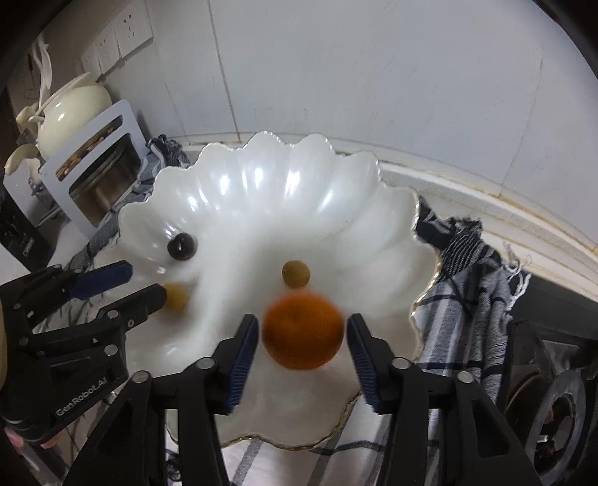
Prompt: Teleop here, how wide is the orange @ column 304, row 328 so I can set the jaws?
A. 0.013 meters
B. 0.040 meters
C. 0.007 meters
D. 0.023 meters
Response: B. 0.040 meters

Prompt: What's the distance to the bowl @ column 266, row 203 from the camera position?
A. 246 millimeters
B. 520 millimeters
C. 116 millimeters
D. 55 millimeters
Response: A. 246 millimeters

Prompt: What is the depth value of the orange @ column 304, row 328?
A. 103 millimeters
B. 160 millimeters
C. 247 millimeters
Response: A. 103 millimeters

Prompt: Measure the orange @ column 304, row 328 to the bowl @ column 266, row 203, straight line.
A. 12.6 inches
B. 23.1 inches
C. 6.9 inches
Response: C. 6.9 inches

